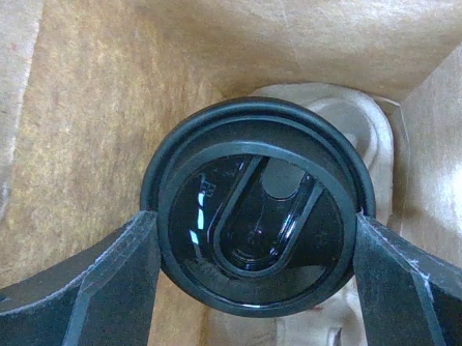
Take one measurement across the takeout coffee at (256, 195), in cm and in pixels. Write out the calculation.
Real span ≈ 7.9 cm
Edge pixels: (225, 102), (296, 312)
Span in the image = √((296 − 225)² + (312 − 102)²) = 222 px
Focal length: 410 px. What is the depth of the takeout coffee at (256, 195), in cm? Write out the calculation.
Distance = focal length × real span / span in the image = 410 × 7.9 / 222 = 14.6 cm
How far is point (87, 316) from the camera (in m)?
0.082
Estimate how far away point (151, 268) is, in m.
0.128
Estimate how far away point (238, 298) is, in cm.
14.7
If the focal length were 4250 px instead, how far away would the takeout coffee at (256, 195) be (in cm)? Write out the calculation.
Distance = focal length × real span / span in the image = 4250 × 7.9 / 222 = 151.2 cm
